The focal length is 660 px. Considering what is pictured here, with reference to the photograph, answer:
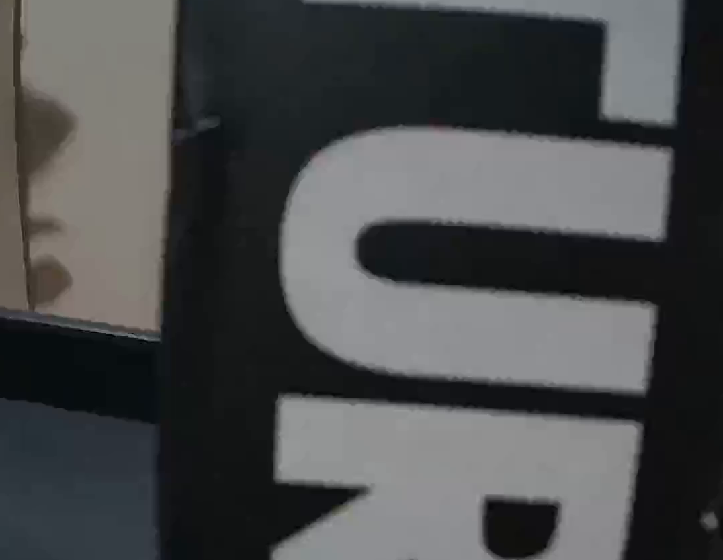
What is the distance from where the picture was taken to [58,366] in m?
0.353

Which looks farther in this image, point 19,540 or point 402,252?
point 19,540

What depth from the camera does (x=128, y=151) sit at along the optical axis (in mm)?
1625

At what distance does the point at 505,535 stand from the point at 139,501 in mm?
285

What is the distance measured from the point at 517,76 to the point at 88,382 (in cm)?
34.2

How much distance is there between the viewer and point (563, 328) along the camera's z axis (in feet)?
0.193

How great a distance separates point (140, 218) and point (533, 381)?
1714 mm

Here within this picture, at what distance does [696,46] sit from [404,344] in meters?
0.040

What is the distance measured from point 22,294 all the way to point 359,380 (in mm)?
1891

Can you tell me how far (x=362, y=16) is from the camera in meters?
0.064

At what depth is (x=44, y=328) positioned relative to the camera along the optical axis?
34.6 cm

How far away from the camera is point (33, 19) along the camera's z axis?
1.561m

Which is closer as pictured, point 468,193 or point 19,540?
point 468,193

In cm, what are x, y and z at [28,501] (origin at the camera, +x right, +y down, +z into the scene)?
(-15.9, 9.9, 29.2)

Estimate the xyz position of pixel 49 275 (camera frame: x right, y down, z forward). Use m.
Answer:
(-0.827, -0.029, 1.753)

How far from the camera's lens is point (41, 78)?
5.257 feet

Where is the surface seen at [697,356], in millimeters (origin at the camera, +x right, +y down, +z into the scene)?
(31, 6, 58)

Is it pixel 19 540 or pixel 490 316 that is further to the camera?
pixel 19 540

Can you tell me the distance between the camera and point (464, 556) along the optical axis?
0.184 ft

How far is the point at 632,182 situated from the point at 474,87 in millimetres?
17

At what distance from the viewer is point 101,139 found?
162.4 cm
